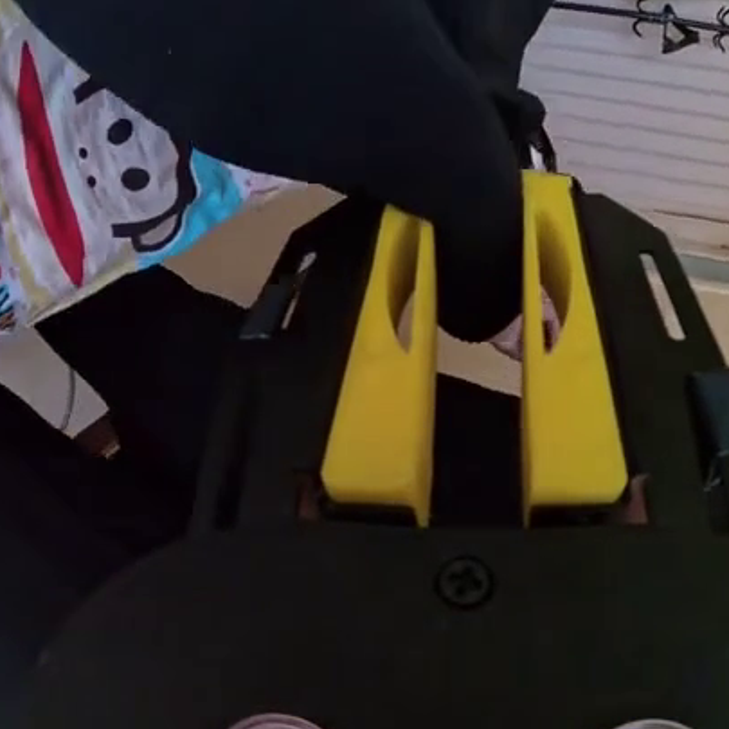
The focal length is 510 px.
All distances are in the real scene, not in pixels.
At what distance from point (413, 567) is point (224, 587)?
23 mm

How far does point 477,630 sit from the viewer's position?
0.05 m

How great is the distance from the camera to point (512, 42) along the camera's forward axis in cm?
47.9

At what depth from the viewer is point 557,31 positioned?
72.62 inches

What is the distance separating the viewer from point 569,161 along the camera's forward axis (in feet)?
7.23

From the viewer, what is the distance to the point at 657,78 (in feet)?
5.86

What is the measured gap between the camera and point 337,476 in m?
0.07

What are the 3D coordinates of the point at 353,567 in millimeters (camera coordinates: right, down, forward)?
(-2, 24, 60)

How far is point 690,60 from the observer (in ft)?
5.46

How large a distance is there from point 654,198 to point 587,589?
265.7 cm

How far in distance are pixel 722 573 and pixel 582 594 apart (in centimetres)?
1.7

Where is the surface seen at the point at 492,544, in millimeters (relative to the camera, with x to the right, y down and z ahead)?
(14, 22, 59)

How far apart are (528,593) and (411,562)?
13mm

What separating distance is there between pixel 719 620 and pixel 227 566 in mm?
57

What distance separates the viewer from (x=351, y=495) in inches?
2.91

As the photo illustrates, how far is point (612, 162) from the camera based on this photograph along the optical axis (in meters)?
2.15

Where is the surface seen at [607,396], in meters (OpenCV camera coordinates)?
(0.036, 0.007, 0.073)
